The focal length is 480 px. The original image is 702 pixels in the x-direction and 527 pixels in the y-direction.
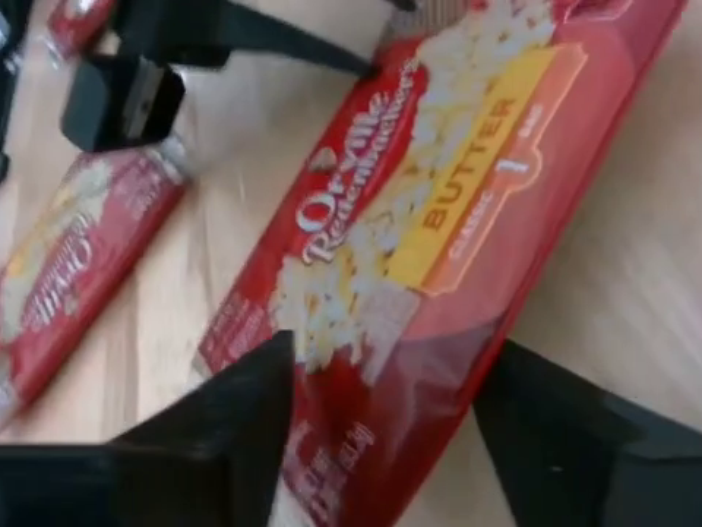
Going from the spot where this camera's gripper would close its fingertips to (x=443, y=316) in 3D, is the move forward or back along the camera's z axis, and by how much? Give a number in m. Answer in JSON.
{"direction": "back", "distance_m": 0.020}

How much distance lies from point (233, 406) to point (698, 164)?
11.2cm

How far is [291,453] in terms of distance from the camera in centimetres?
10.2

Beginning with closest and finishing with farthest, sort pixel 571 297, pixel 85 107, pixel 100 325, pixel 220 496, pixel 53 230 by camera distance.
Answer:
pixel 220 496
pixel 571 297
pixel 85 107
pixel 100 325
pixel 53 230

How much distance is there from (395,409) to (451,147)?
61mm

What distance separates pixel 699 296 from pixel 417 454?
6.8 centimetres

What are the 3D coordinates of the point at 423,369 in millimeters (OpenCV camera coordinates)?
(13, 20, 88)

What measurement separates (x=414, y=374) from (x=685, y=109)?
0.300 ft

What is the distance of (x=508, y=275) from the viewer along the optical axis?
0.085 metres

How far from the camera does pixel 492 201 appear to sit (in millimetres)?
93

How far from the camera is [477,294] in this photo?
8.7cm

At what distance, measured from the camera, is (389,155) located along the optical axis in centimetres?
12.9

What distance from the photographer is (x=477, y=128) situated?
0.108 meters

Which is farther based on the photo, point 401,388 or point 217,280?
point 217,280

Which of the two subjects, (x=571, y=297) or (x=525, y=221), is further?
(x=571, y=297)

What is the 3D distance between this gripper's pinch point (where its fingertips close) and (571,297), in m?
0.047

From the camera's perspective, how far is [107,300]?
0.217 metres

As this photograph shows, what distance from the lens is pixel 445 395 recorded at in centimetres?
8.5

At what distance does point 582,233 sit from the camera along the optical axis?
117mm

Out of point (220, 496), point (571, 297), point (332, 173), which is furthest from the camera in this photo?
point (332, 173)

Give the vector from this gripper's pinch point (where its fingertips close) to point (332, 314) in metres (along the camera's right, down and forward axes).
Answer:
(-0.011, -0.007, 0.004)

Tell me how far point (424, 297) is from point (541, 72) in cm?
5.5

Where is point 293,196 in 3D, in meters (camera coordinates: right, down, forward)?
(-0.019, -0.022, 0.154)

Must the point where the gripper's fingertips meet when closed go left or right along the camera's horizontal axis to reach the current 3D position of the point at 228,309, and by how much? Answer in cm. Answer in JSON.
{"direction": "left", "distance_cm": 4.5}

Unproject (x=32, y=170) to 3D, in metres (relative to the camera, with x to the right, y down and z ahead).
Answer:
(-0.233, -0.068, 0.335)

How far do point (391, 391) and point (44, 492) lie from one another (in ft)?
0.211

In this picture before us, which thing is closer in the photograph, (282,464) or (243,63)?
(282,464)
